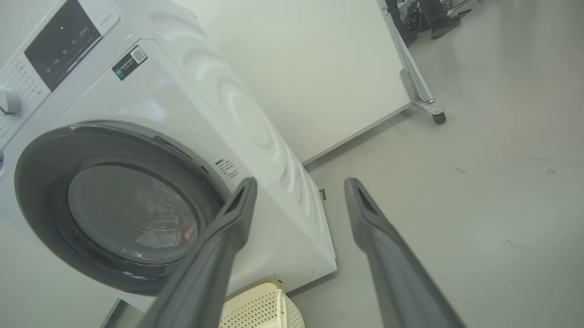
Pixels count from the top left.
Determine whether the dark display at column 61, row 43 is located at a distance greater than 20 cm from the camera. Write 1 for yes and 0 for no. 1
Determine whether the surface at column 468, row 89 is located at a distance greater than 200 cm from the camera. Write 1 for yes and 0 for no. 0
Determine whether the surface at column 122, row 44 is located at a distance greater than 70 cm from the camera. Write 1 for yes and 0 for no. 0
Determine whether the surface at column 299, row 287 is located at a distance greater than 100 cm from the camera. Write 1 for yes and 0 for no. 0
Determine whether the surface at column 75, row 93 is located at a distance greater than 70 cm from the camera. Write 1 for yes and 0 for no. 0
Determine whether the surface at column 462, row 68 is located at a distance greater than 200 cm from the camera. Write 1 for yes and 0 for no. 0
